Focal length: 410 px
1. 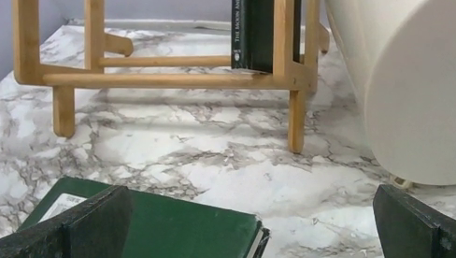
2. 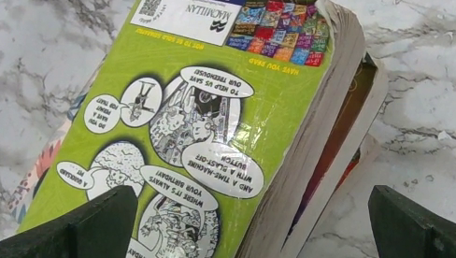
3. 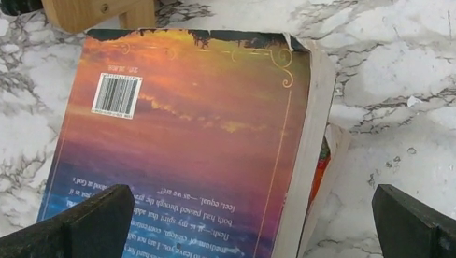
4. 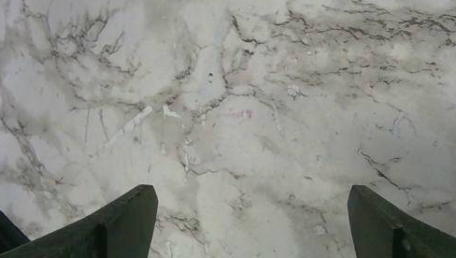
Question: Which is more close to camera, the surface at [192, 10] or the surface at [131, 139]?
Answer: surface at [192, 10]

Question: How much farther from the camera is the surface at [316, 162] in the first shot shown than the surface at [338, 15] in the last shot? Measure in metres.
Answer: 0.250

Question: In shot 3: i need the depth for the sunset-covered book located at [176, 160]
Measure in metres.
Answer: 0.200

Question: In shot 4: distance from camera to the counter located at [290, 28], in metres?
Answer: 0.217

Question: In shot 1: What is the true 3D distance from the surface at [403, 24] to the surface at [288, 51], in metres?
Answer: 0.164

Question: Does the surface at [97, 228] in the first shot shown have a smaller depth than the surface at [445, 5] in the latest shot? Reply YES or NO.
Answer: YES

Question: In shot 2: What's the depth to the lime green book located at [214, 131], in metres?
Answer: 0.182

